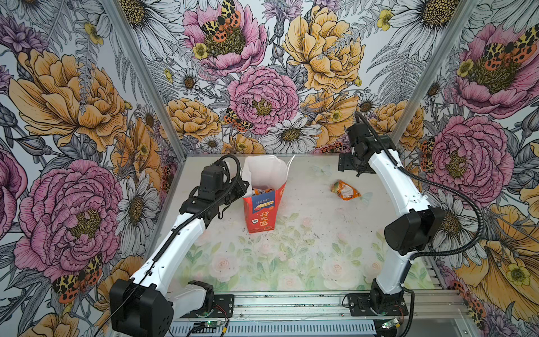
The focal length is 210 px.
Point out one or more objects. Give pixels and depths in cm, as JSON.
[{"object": "small circuit board", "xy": [386, 325], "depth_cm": 72.5}, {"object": "green circuit board", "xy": [210, 324], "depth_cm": 71.9}]
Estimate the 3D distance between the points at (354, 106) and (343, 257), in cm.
70.2
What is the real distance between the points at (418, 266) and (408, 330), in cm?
25.1
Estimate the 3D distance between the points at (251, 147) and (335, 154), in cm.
50.6
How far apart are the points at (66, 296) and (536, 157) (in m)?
1.302
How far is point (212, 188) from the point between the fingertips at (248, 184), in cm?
21.7
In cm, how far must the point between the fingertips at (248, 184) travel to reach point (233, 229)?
26.8
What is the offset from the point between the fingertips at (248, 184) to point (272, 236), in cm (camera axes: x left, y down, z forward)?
-8.9, 23.2, 12.4
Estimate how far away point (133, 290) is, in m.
0.391
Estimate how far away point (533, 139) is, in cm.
56.3
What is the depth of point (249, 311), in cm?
74.8
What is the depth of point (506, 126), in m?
0.626
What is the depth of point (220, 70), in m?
0.908
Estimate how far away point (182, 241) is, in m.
0.480
